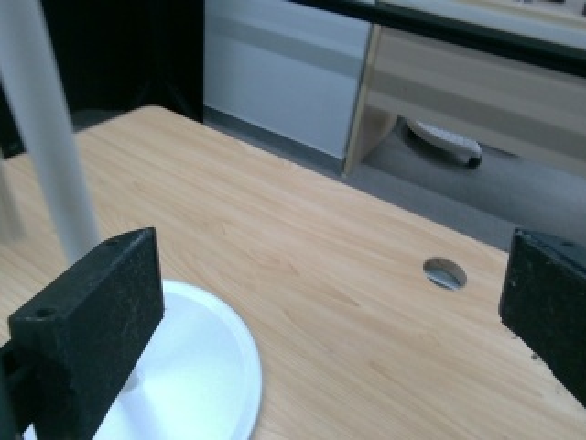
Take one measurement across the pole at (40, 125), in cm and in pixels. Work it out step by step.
True size: about 2.1 cm
Opposite edges: (19, 133), (70, 114)
Size in the image = sqrt((70 - 19)^2 + (133 - 114)^2) = 54 px
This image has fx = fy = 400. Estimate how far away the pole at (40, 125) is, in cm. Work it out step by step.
Distance from the camera = focal length * true size / size in the image = 400 * 2.1 / 54 = 15.6 cm
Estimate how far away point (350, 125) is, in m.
1.599
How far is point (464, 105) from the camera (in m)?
1.349
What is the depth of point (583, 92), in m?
1.164
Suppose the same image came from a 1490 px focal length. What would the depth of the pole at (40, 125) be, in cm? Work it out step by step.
Distance from the camera = focal length * true size / size in the image = 1490 * 2.1 / 54 = 57.9 cm
